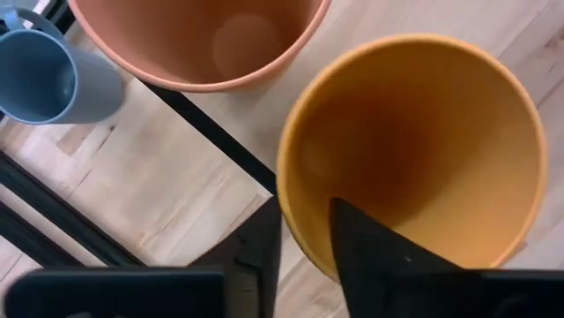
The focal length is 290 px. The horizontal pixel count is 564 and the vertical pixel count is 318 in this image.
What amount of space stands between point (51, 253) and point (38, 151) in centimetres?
13.5

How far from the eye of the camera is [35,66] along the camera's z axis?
1.021 ft

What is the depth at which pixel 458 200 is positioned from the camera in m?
0.124

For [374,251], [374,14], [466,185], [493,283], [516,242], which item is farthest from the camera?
[374,14]

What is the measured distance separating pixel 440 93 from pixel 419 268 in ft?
0.285

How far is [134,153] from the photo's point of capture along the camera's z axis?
1.200ft

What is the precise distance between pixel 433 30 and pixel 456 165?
294 mm

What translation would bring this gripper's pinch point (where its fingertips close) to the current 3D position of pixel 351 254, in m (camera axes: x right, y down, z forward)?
(0.009, 0.007, -0.031)

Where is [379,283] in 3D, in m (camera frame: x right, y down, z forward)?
(0.021, 0.027, 0.063)

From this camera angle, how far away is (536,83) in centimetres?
35.9

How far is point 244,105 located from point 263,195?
0.117m

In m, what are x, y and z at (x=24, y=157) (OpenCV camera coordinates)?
(-0.335, -0.005, 0.365)

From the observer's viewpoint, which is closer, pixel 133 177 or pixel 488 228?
pixel 488 228

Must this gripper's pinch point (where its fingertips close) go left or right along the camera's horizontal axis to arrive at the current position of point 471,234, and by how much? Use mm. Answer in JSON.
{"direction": "right", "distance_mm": 63}

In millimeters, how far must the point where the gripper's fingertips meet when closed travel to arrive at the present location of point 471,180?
71

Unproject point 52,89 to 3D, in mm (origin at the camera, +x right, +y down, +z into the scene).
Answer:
(-279, -87, 340)

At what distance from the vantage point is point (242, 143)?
0.362 m

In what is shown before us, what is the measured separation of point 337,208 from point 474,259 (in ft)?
0.183

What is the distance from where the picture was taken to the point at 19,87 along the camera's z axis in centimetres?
30.0

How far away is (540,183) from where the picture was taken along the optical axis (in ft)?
0.309

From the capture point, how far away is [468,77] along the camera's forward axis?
100mm

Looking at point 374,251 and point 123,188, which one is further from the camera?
point 123,188

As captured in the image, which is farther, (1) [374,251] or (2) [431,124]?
(2) [431,124]

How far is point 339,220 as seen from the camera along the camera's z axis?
8.6 cm

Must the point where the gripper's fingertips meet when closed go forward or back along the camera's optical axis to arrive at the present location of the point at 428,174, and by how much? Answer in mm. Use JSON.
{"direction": "forward", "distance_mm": 34}

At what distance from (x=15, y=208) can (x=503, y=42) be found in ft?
2.167

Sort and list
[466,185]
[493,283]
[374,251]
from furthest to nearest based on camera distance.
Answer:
1. [466,185]
2. [374,251]
3. [493,283]
